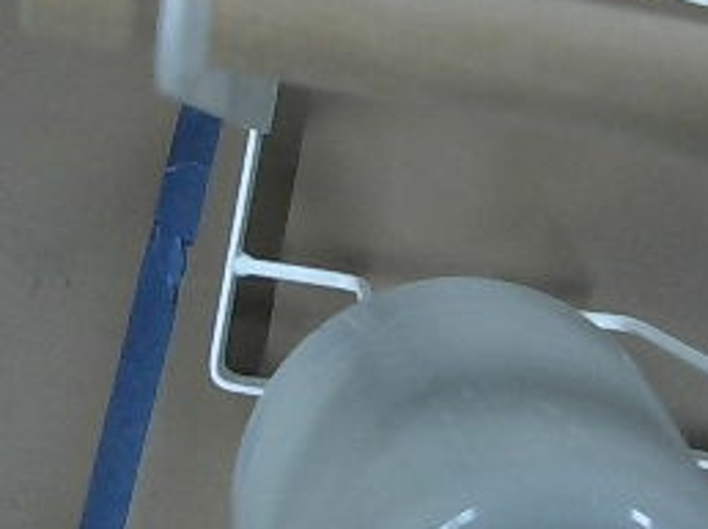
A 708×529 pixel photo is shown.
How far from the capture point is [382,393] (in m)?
0.169

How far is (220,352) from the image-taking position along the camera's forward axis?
28.9cm

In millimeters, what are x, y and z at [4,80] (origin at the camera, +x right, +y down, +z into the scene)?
(-79, -41, 289)

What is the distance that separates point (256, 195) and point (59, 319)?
52 millimetres

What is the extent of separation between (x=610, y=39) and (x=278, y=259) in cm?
17.8

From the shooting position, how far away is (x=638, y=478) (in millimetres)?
141

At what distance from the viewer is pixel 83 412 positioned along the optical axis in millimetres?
294

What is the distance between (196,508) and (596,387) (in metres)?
0.151

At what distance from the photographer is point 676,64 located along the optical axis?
0.389 ft

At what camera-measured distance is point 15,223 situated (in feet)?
0.956

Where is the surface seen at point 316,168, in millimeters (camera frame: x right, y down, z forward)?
(-8, -22, 290)

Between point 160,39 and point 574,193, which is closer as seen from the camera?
point 160,39

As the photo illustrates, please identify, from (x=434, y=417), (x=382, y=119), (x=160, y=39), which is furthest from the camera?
(x=382, y=119)

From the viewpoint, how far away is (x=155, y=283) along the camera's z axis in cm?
29.2

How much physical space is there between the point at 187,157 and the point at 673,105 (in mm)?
184

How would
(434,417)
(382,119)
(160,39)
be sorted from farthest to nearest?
(382,119) → (434,417) → (160,39)

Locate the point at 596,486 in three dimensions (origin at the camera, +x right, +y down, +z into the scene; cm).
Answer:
(2.6, 2.4, 13.8)

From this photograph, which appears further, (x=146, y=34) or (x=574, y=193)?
(x=574, y=193)

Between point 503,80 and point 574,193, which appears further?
point 574,193

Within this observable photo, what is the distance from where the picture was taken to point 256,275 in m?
0.287

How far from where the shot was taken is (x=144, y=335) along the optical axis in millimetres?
293

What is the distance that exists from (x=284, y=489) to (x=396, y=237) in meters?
0.123

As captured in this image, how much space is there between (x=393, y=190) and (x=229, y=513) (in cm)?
8.2
